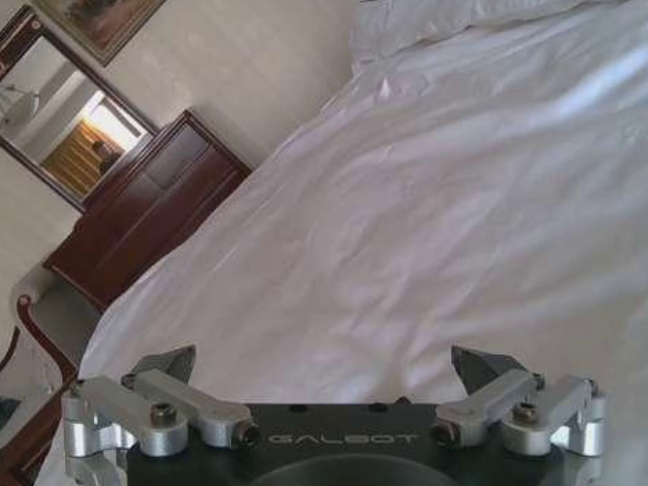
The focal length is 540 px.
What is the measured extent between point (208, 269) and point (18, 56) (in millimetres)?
2655

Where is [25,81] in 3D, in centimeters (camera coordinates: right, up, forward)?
(-169.5, 92.2, 298.4)

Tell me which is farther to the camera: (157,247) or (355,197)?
(157,247)

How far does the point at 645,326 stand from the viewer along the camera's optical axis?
0.288 m

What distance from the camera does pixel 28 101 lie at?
301.5 centimetres

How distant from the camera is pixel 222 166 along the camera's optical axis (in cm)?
292.2

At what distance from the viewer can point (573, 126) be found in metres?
0.478

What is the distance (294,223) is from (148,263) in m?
2.330

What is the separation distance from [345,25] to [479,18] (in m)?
2.637

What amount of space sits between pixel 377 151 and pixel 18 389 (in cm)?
344.1

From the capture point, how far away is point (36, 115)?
3.044 metres

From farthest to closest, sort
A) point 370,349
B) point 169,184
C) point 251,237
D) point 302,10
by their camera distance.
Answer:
point 302,10 > point 169,184 > point 251,237 > point 370,349

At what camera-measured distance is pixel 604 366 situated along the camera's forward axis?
29.2cm

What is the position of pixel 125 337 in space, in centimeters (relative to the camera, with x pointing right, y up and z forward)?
(-42.8, -20.3, 115.6)

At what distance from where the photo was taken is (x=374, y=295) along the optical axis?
51.5 centimetres

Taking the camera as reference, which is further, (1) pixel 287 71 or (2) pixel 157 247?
(1) pixel 287 71

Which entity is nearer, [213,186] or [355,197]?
[355,197]

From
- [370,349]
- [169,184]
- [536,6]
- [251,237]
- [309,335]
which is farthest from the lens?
[169,184]

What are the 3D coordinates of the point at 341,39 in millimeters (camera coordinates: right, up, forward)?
(103, 1235, 3281)

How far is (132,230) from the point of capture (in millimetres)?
2918

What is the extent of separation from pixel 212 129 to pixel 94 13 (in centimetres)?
91.9

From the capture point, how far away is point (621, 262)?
33.5 cm

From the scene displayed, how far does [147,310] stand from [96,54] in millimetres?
2435
